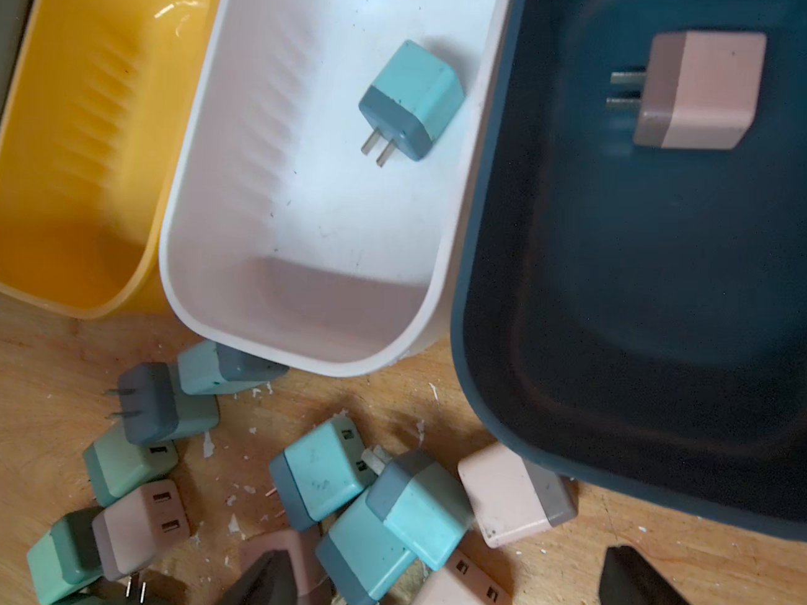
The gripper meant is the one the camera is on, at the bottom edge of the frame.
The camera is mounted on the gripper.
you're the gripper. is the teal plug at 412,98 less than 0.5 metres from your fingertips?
yes
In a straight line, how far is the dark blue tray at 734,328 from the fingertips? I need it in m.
0.172 metres
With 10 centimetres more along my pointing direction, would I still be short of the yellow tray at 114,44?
yes
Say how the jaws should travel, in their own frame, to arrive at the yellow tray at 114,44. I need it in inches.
10.2 inches left / 5.1 inches up / 12.3 inches forward
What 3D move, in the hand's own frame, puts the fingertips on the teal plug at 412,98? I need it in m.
0.021 metres left / 0.093 metres up / 0.192 metres forward
